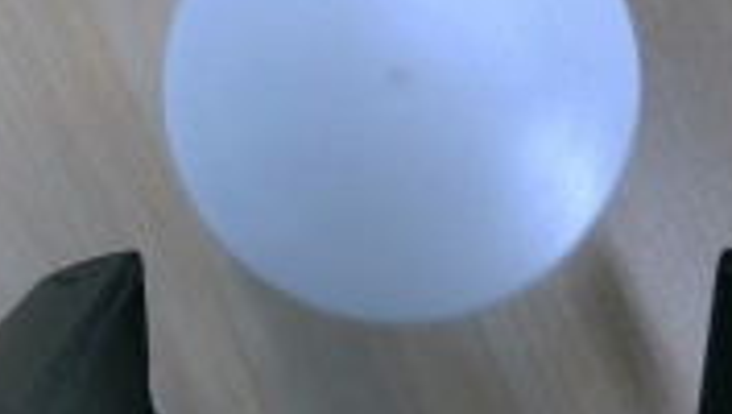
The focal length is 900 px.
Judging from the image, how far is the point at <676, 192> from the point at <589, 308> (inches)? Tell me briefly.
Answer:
approx 0.8 inches
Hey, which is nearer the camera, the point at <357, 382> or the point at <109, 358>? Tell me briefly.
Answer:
The point at <109, 358>, by the look of it.
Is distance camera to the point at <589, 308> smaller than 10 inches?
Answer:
Yep
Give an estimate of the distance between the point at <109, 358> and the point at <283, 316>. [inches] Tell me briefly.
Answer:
1.9 inches
